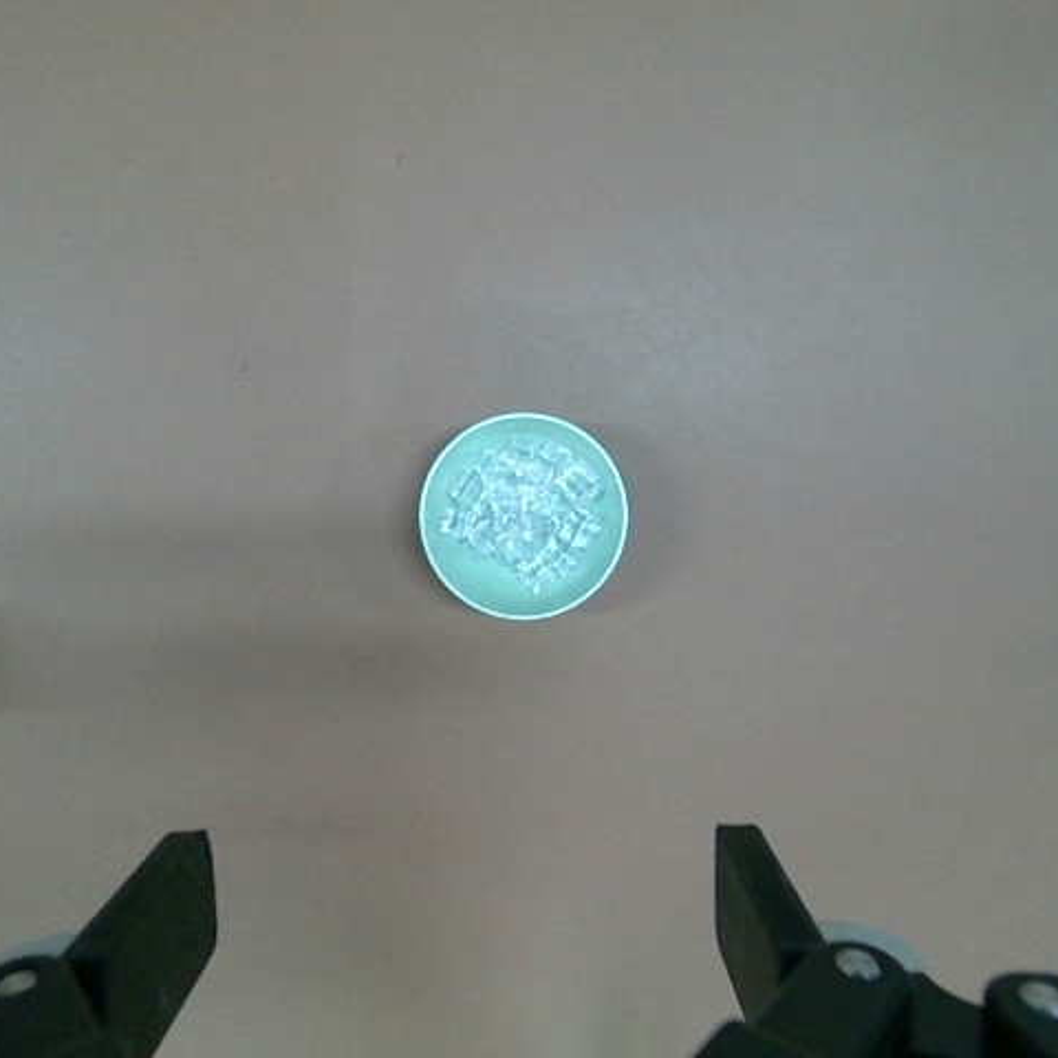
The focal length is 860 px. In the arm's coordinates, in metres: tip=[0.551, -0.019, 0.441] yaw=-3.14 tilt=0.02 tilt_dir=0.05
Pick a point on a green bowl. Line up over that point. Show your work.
Green bowl: pixel (479, 583)
Going straight down, the gripper lands at: (508, 548)
Offset right in the picture ~ -0.020 m
Offset up in the picture ~ -0.023 m
Picture right, in the arm's axes = (cos(yaw), sin(yaw)) = (cos(-3.14), sin(-3.14)) = (-1.000, -0.002)
Picture up, in the arm's axes = (-sin(yaw), cos(yaw)) = (0.002, -1.000)
Move = offset right * picture right + offset up * picture up = -0.020 * (-1.000, -0.002) + (-0.023) * (0.002, -1.000) = (0.020, 0.023) m
Target = tip + move = (0.551, -0.019) + (0.020, 0.023) = (0.571, 0.004) m
Distance to move = sqrt(0.020**2 + 0.023**2) = 0.030 m
Already lined up (within 0.02 m)? 0.030 >= 0.02, so no
